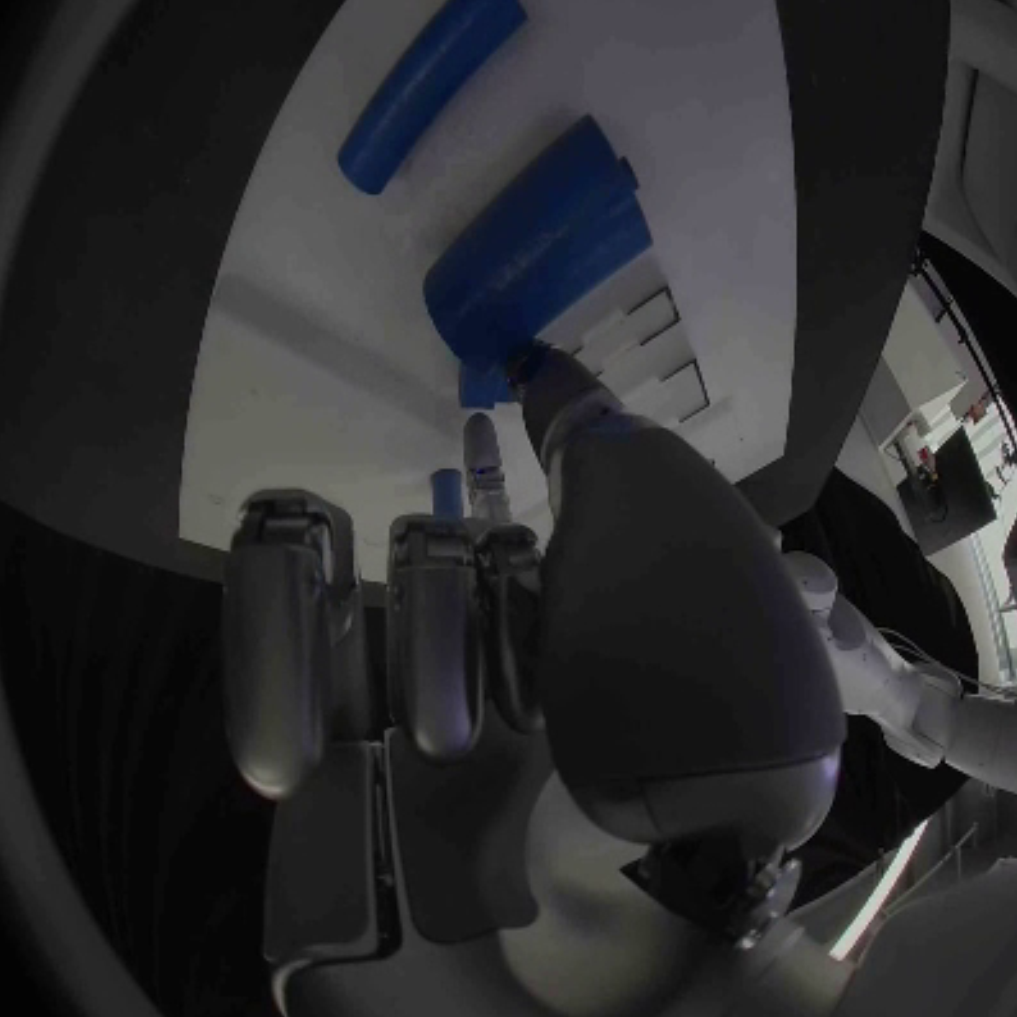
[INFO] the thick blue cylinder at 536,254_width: 1.2 inches
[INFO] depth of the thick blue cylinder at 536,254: 3.1 inches
